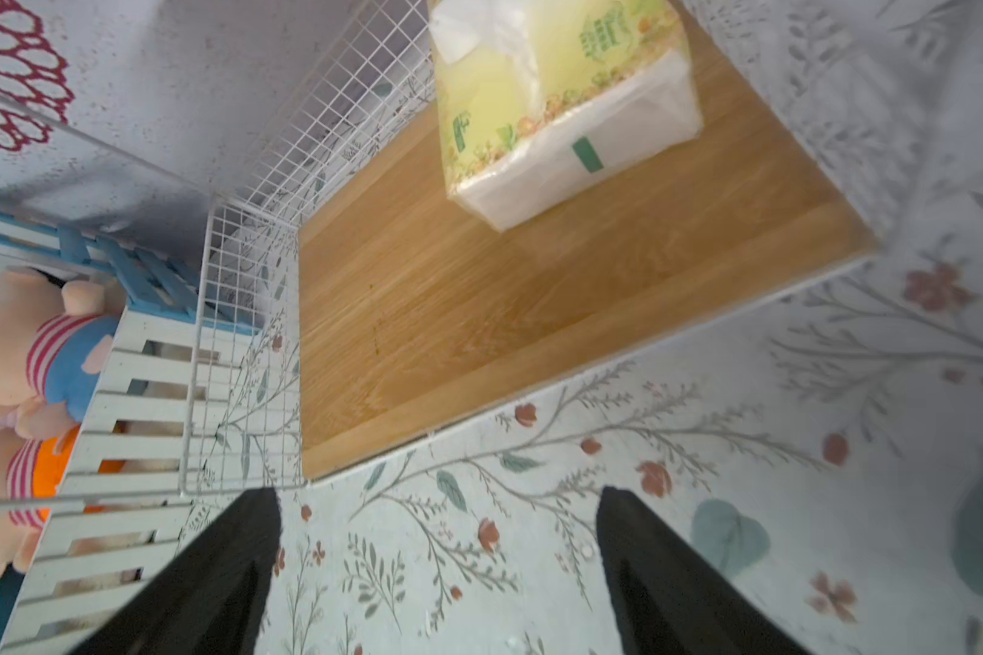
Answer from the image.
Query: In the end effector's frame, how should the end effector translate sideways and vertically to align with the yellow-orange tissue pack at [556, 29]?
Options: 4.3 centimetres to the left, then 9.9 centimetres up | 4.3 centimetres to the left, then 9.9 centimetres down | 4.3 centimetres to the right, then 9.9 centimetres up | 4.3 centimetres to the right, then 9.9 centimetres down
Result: 4.3 centimetres to the right, then 9.9 centimetres up
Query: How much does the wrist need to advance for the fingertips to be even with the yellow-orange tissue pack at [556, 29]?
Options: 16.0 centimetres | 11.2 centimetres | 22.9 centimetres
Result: 11.2 centimetres
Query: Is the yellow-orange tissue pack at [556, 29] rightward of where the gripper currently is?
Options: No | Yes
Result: Yes
